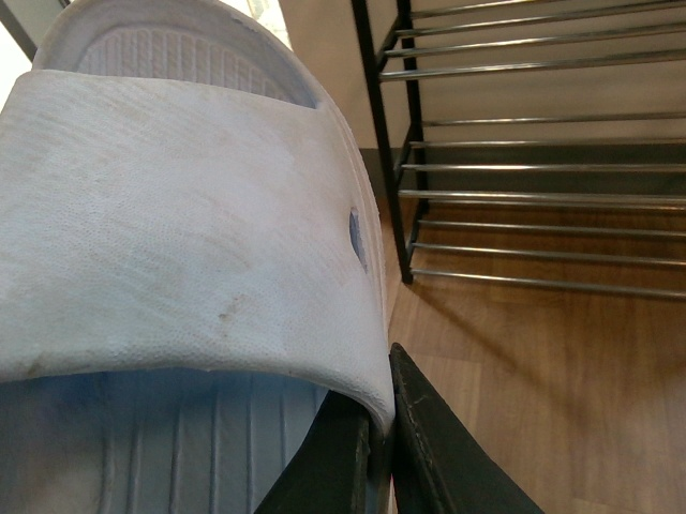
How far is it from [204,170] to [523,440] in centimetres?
57.3

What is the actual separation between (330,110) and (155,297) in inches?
2.80

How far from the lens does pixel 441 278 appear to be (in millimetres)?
720

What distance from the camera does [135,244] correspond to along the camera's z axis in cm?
6.3

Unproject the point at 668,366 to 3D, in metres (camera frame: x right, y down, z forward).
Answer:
(0.423, 0.136, 0.550)

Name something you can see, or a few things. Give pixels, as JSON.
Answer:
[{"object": "shoe rack", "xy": [535, 193]}]

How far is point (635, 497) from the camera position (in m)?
0.468

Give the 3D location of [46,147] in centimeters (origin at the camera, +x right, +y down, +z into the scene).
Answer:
(-5.1, -2.0, 7.2)

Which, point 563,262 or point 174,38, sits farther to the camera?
point 563,262

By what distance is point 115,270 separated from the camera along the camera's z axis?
2.41 inches

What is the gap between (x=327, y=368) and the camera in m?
0.068

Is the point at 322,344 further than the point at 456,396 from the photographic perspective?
No

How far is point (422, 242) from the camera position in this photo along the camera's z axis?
0.771 meters

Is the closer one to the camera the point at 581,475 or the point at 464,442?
the point at 464,442

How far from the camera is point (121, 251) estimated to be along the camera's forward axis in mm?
62

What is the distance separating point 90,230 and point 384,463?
6.3cm

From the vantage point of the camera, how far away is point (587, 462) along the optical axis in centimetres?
50.0

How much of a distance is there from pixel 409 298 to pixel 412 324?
5.3 centimetres
